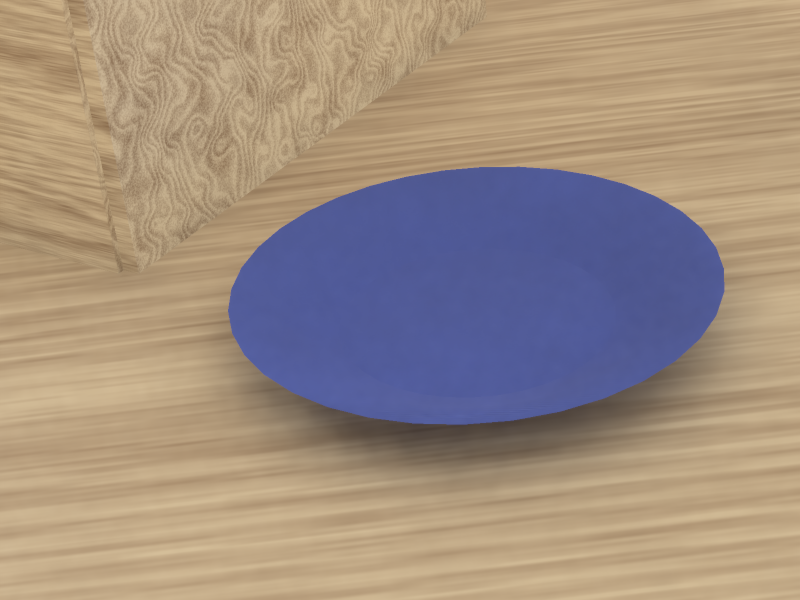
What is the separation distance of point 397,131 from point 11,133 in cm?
20.2

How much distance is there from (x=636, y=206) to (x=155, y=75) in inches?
8.49

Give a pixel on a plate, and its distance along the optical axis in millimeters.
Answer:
(476, 295), 674 millimeters

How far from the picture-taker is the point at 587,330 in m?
0.644

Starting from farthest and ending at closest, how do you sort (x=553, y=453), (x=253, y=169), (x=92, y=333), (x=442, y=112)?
(x=442, y=112) > (x=253, y=169) > (x=92, y=333) > (x=553, y=453)

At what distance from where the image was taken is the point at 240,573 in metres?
0.543

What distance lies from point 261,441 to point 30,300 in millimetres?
162

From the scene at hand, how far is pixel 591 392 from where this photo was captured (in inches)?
22.88

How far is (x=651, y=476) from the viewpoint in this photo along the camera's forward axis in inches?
22.35

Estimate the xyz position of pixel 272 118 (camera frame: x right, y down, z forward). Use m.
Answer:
(-0.062, -0.088, 0.786)

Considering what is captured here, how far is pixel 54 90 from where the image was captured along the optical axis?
27.11 inches

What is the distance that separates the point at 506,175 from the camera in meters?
0.727

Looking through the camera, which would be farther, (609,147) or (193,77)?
(609,147)

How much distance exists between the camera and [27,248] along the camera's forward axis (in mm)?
753

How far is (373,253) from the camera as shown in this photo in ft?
2.308

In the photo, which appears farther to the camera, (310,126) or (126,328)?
(310,126)

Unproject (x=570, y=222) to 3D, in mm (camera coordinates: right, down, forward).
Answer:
(74, -34, 704)

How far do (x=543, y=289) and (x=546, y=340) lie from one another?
0.128 ft
